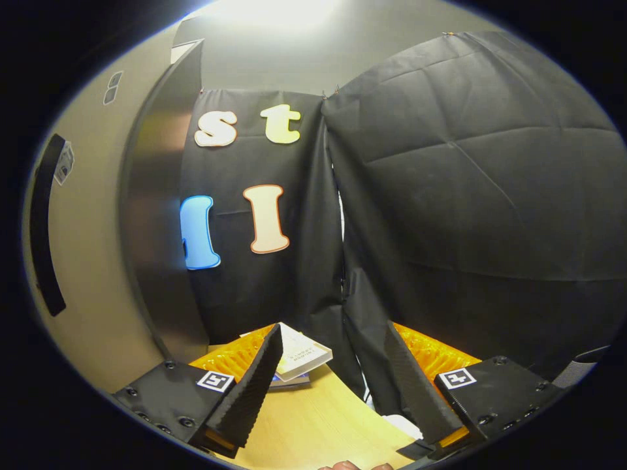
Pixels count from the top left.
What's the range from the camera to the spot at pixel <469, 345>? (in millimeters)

377 millimetres

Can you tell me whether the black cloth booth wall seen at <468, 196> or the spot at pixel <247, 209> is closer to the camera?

The black cloth booth wall seen at <468, 196>

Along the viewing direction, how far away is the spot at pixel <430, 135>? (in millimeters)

435 millimetres

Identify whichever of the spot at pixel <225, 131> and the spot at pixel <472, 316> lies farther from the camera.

The spot at pixel <225, 131>

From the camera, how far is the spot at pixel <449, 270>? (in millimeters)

446 millimetres

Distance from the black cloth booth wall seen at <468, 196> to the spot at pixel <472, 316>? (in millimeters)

347 millimetres

